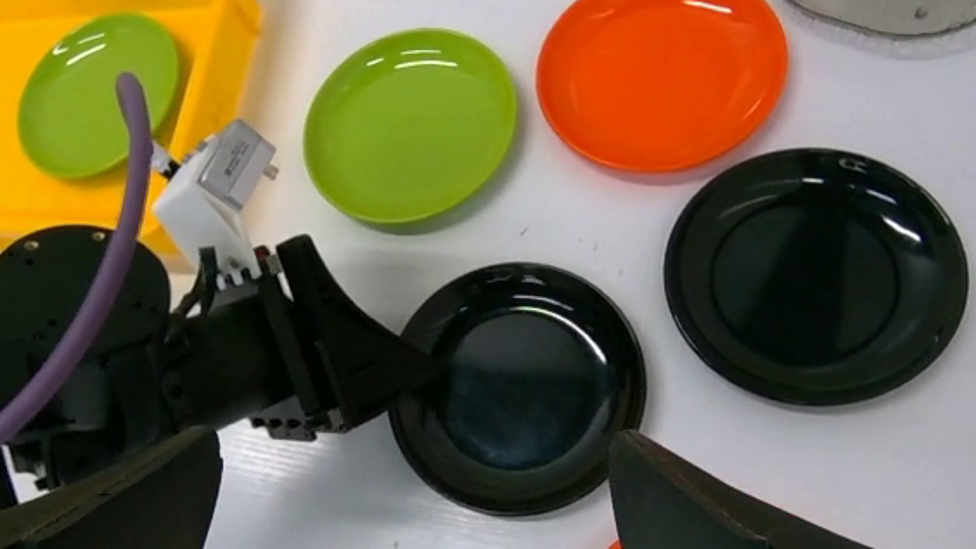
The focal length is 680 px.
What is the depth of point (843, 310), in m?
0.37
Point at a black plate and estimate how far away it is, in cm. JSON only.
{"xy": [815, 271], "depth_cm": 37.6}
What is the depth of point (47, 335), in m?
0.22
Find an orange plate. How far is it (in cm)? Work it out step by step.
Pixel: (661, 68)
Opposite edges: (539, 68), (786, 68)
Size in pixels = 786 − 539 = 247 px
True size ≈ 15.1 cm
Depth = focal length × true size ÷ size in pixels = 680 × 15.1 ÷ 247 = 41.6 cm
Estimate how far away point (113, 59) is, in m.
0.56
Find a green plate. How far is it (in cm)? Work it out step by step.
Pixel: (412, 123)
Opposite edges: (312, 175), (510, 76)
Size in pixels = √((510 − 312)² + (175 − 76)²) = 221 px
True size ≈ 15.0 cm
Depth = focal length × true size ÷ size in pixels = 680 × 15.0 ÷ 221 = 46.2 cm
